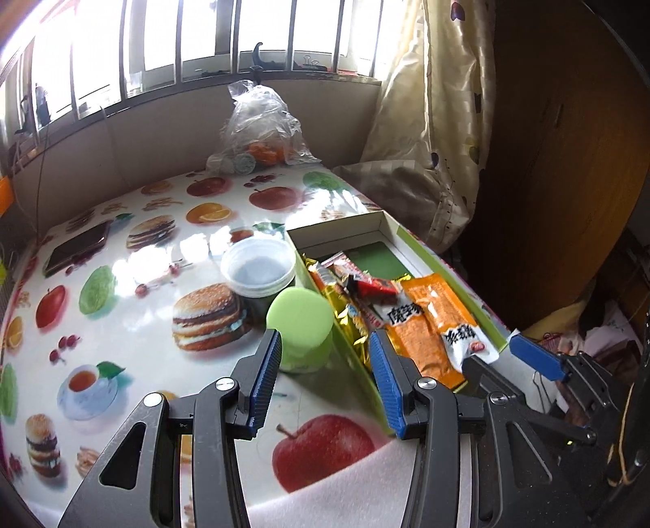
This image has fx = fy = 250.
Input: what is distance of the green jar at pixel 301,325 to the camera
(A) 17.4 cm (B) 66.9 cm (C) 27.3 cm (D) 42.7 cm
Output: A
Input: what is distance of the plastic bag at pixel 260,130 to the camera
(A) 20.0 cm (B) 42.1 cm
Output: B
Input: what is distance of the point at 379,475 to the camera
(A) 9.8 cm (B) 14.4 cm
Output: B
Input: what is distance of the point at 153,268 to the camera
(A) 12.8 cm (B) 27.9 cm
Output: B
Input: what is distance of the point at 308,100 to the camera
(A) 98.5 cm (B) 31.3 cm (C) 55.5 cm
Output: C
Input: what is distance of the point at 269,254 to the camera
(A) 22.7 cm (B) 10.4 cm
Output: A
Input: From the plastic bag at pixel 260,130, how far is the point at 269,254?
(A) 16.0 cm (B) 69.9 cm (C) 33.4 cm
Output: C
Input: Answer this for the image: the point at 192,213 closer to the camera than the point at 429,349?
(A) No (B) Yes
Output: A
